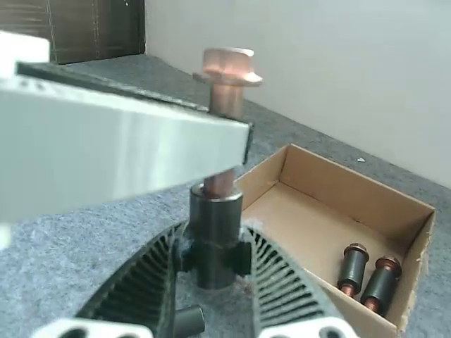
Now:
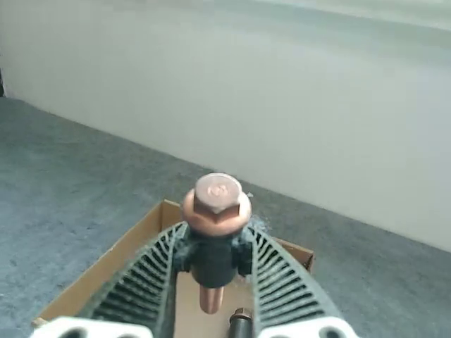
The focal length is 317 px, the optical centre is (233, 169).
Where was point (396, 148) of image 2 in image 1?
out of view
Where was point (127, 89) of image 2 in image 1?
[254, 50]
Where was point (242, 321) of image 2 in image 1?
[356, 253]
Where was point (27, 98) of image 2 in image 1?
[162, 56]
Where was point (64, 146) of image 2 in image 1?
[193, 97]
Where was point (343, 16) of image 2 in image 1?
out of view
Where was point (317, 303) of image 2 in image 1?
on the gripper
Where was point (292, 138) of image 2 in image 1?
[420, 106]
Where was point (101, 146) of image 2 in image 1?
hidden
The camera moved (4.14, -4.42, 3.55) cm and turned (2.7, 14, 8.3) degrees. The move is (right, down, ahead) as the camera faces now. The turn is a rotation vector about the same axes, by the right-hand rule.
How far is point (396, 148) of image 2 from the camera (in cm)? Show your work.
Match in image 1: out of view, so can't triangulate
Estimated depth ≈ 36.2 cm
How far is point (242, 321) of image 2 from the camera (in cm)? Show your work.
Match in image 1: (356, 253)
Lens distortion: small
Corrected for the turn = (356, 253) rotated by (-2.7, -14, -8.3) degrees = (285, 251)
Shift in y = 251 − 321 = -70 px
Pixels from centre = 251 − 169 = 82 px
Depth = (focal length × move down − pixels from centre × move ahead) ÷ shift = (317 × (-4.42) − 82 × 3.55) ÷ (-70) = (-1401.14 − 291.1) ÷ (-70) = -1692.24 ÷ (-70) = 24.2 cm
